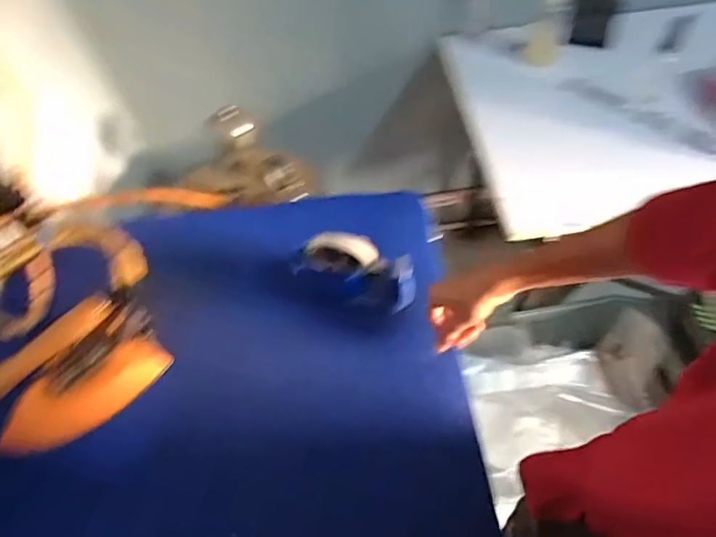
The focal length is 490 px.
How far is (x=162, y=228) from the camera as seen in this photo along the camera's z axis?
32.51 inches

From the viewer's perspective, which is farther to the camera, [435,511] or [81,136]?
[81,136]

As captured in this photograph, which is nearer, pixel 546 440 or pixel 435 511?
pixel 435 511

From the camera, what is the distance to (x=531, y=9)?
104.1cm

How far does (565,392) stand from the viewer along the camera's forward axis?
116.2 centimetres

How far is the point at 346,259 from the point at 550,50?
82.9 centimetres

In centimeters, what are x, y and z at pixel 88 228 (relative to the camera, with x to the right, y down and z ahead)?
(-34.3, -5.0, 62.8)

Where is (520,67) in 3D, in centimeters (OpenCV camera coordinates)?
(35.0, -43.4, 106.8)

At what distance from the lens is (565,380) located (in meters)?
1.282

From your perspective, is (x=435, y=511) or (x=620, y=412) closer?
(x=435, y=511)

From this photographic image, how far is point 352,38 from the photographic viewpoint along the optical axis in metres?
1.142

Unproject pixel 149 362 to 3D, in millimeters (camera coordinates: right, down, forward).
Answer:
(-276, 124, 654)

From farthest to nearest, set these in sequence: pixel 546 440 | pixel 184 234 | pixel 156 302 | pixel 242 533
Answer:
pixel 546 440, pixel 184 234, pixel 156 302, pixel 242 533

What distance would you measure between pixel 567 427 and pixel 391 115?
2.774ft

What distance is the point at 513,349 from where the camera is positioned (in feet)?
4.291

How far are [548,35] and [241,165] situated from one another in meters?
0.742

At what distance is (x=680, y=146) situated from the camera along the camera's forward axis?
95.2 centimetres

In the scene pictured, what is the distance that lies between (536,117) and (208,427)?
0.851 m

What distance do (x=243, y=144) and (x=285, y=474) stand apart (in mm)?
665

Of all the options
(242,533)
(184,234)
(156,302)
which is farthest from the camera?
(184,234)

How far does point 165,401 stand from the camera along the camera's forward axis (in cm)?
65.8

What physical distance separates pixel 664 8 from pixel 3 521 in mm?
1548

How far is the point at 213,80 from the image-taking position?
4.005 feet
